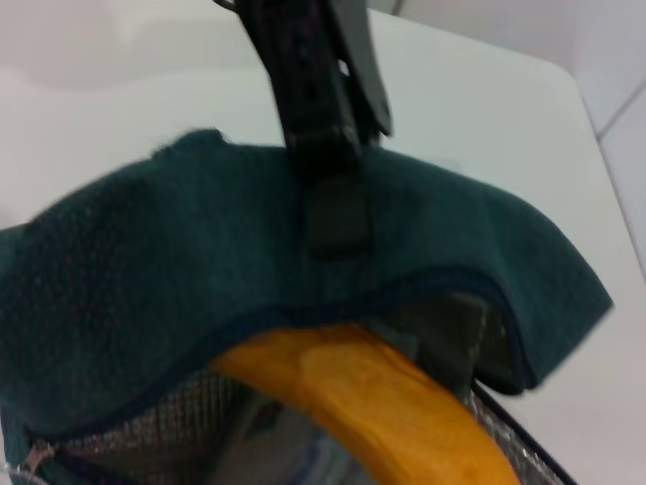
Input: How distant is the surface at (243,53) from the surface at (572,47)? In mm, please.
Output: Around 347 mm.
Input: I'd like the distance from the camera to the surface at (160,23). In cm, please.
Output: Roughly 54.9 cm from the viewpoint.
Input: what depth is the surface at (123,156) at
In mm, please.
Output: The camera is 460 mm from the surface at (123,156).
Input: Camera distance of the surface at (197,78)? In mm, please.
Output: The surface at (197,78) sits about 526 mm away.
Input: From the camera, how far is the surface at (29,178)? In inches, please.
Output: Approximately 16.7 in.
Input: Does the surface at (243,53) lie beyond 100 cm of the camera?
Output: no
